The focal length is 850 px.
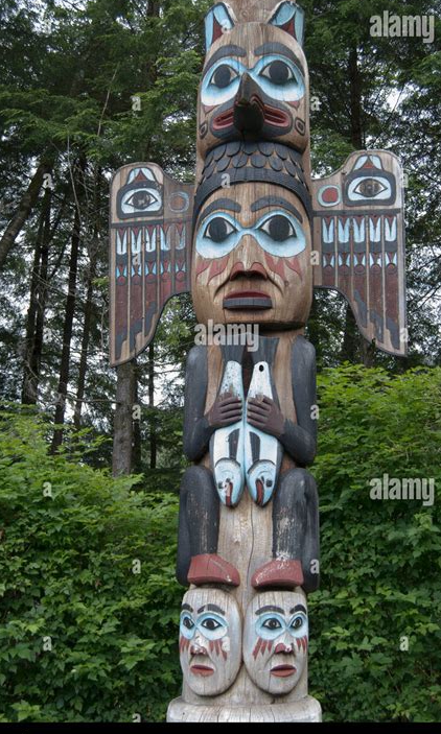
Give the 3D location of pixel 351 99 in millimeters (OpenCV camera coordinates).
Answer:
(2019, -4119, 13124)

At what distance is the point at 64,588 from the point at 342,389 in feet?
8.70

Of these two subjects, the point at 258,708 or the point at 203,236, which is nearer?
the point at 258,708

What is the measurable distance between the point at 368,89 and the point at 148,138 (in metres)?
4.35

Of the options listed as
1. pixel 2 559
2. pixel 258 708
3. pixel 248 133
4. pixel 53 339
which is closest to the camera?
pixel 258 708

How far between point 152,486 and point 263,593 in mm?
9195

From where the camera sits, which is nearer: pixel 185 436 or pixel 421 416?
pixel 185 436

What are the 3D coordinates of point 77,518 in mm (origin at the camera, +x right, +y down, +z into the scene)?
(-1061, 1127, 6368)

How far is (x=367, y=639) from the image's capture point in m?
5.84

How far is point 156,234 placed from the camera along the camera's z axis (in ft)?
18.6

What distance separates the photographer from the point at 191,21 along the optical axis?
11967 millimetres

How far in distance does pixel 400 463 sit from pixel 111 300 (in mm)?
2505

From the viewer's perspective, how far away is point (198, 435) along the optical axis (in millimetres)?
4796

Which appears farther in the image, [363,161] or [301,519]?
[363,161]

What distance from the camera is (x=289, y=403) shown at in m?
4.81

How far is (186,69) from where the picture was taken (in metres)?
11.0

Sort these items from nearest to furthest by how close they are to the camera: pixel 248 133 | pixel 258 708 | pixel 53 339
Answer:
pixel 258 708 → pixel 248 133 → pixel 53 339

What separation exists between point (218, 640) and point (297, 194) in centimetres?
256

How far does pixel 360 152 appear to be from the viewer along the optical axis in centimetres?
548

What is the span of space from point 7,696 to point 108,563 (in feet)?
3.82

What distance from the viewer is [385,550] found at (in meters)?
6.22

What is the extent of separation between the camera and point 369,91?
1387 cm

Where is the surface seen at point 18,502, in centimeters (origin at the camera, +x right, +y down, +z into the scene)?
(-150, 101, 636)
